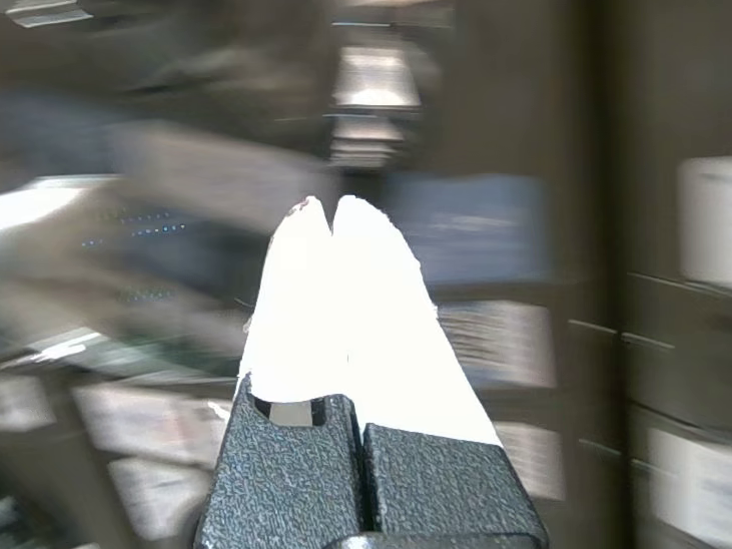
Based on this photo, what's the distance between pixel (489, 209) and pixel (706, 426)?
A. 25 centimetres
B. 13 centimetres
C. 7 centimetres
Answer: A
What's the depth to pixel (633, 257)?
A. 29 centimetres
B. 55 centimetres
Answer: B
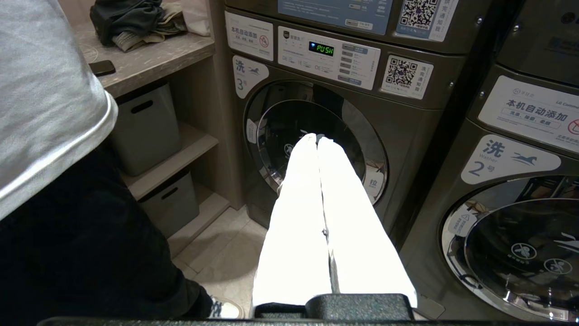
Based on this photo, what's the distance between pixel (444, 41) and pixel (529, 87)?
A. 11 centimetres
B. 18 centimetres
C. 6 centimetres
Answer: B
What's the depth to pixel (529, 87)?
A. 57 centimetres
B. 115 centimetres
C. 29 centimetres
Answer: A
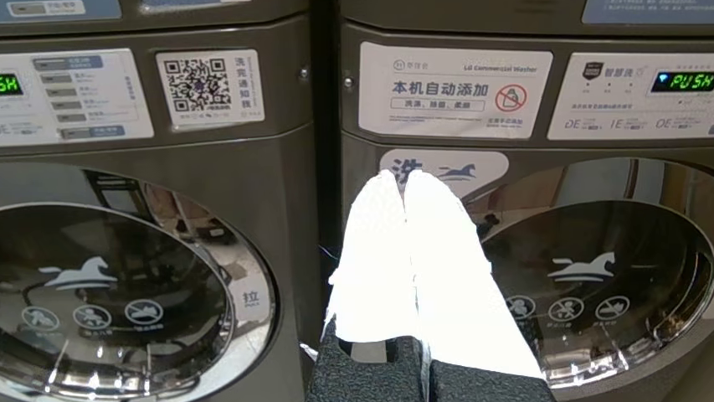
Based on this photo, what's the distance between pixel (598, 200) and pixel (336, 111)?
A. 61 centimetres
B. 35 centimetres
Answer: B
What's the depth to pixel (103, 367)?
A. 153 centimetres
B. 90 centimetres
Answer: B
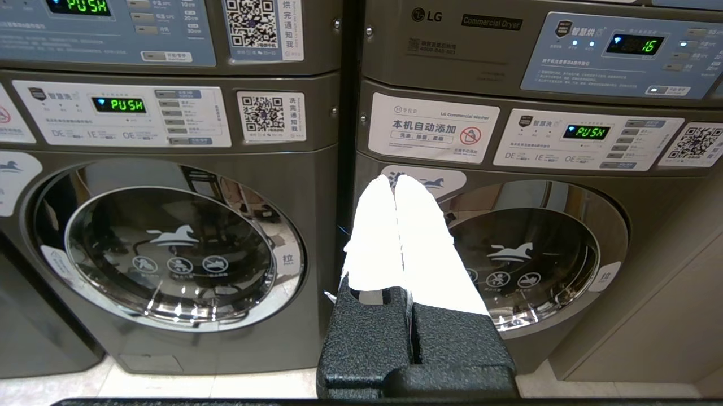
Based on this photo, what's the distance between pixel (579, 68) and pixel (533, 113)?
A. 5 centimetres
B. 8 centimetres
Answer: B
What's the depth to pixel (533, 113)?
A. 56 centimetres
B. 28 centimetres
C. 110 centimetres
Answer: A
